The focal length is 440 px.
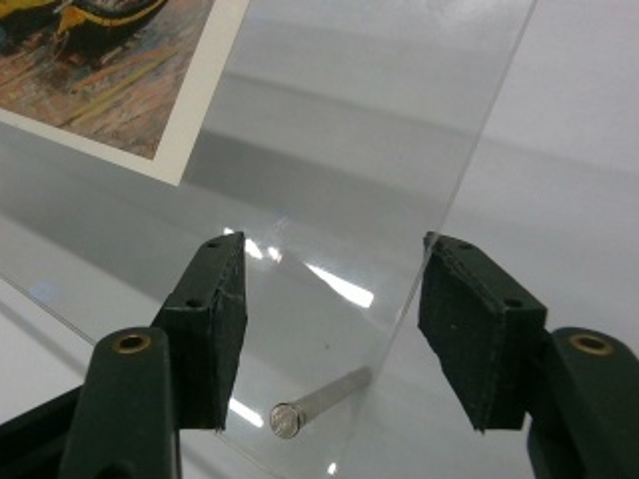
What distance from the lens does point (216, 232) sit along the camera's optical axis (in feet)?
0.69

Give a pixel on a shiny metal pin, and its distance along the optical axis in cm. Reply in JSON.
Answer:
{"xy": [316, 404], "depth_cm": 15.6}

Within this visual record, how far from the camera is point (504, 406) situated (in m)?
0.08

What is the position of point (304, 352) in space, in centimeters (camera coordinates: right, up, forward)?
(-0.6, -4.4, 16.8)

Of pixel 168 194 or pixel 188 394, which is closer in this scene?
pixel 188 394

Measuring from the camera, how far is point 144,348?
65 mm

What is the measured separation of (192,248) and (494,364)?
0.16 meters

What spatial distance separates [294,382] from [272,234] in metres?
0.07

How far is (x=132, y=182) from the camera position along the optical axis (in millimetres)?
236

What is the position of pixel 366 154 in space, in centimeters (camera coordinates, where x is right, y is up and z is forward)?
(2.5, 4.5, 23.1)

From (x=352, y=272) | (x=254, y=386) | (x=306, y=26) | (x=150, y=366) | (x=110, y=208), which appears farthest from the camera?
(x=306, y=26)

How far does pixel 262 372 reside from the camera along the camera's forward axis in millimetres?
165

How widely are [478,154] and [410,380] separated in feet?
0.41

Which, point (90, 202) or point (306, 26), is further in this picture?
point (306, 26)

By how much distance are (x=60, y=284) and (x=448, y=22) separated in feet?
0.95

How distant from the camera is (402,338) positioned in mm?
168

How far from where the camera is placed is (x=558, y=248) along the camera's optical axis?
186mm

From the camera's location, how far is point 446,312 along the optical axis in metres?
0.09
